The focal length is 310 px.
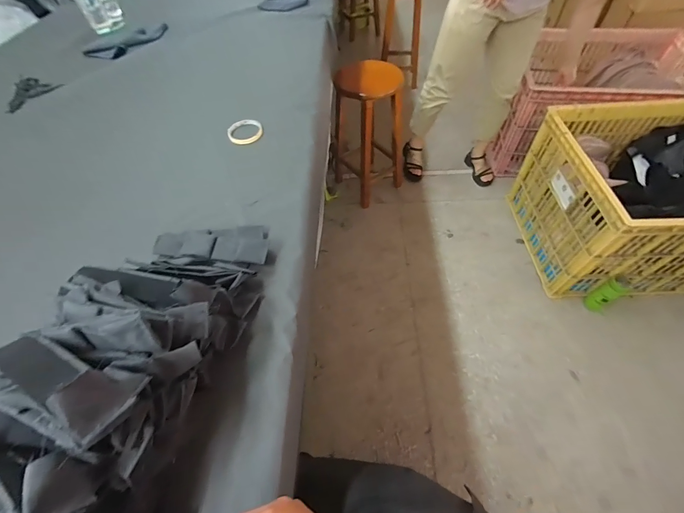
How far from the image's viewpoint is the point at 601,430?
3.635ft

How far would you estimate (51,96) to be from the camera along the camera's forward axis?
992mm

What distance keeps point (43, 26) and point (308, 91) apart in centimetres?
111.6

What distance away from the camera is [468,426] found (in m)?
1.120

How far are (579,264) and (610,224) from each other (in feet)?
0.851

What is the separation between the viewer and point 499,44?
4.799 ft

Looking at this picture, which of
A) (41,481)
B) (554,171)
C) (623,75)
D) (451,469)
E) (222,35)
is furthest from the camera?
(623,75)

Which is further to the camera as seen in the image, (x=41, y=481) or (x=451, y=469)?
(x=451, y=469)

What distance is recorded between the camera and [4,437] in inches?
12.44

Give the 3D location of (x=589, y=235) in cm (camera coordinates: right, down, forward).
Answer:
(93.3, -7.9, 117.5)

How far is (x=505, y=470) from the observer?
1046 mm

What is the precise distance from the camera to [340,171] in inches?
75.83

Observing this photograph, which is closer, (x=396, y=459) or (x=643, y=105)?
(x=396, y=459)

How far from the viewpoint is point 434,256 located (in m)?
1.549

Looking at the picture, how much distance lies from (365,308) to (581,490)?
926 millimetres

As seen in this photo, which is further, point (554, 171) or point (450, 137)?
point (450, 137)

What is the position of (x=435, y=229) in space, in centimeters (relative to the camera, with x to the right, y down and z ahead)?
(51.0, -14.7, 170.3)

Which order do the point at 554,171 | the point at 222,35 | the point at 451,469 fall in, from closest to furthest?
the point at 451,469
the point at 222,35
the point at 554,171

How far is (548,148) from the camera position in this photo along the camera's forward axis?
140.9cm

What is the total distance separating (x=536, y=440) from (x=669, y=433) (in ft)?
1.811

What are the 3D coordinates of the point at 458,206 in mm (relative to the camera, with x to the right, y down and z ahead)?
(662, -287, 1776)

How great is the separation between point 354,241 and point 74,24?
1475 mm

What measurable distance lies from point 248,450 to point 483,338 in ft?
3.805
